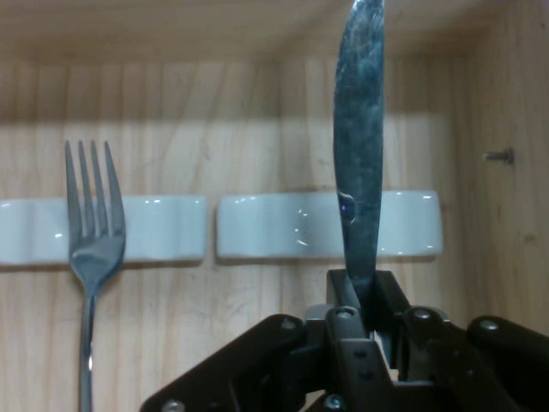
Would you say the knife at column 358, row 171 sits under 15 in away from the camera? yes
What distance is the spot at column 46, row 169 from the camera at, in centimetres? 27.9 cm
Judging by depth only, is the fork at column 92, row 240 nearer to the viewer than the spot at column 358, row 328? no
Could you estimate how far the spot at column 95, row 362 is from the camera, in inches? 10.3 in
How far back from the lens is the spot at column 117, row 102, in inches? 11.3 in
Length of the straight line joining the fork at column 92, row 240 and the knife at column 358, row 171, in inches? 5.9 in
